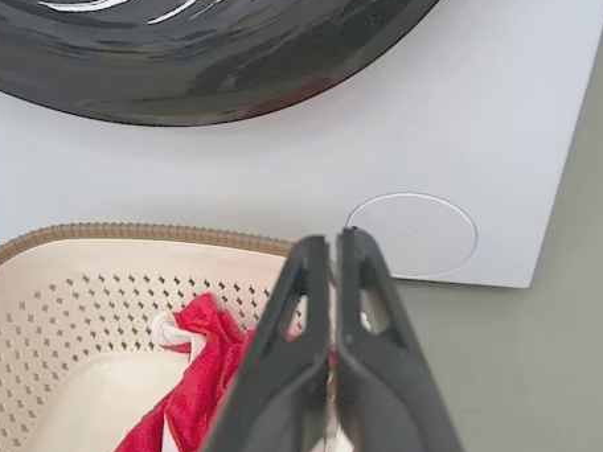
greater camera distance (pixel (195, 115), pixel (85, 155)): Pixel (85, 155)
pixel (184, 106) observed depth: 46.1 centimeters
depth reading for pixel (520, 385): 55.0 centimeters
